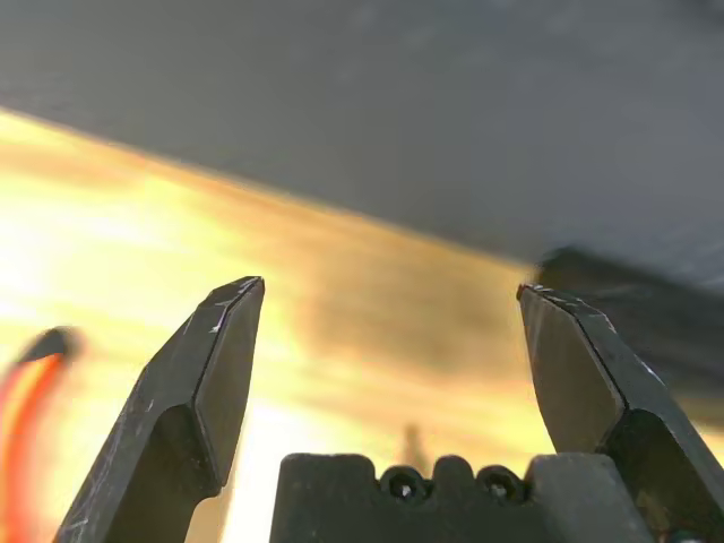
I'd like the distance from the camera to point column 561, row 361. [metres]
=> About 0.100 meters.
depth of point column 122, row 363
[metres]
=> About 0.188 meters.
Is point column 663, row 134 at a shallower depth than point column 18, row 420? Write 1 for yes and 0 for no.
=> 0
Checking: how far is point column 535, row 236 from my camera right now in metres?
=> About 0.259 meters.
Point column 663, row 134 is how far from point column 369, row 473 in metres?
=> About 0.218 meters.
How far does the camera sit from point column 369, row 473 in metres?
=> About 0.063 meters.
How far would I have to move to get from point column 122, row 363 to point column 287, row 356 in a straight line in metres?
=> About 0.070 meters.
